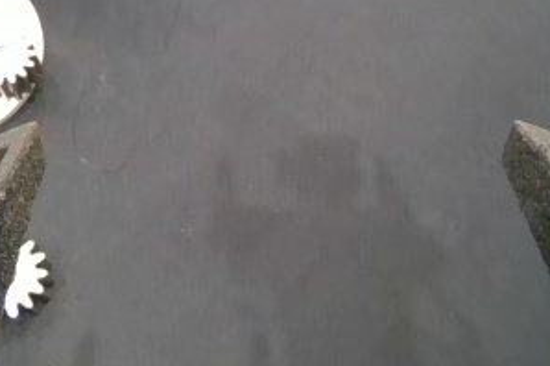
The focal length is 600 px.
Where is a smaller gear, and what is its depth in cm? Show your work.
Position in the image: (32, 268)
Endpoints: (22, 313), (40, 252)
Apparent span = √((40 - 22)² + (313 - 252)²) = 64 px
True span ≈ 3.5 cm
Distance from the camera = focal length × true span / apparent span = 600 × 3.5 / 64 = 32.8 cm
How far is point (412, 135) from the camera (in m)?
0.43
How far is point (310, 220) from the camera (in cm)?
40.2
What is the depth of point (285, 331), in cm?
37.7
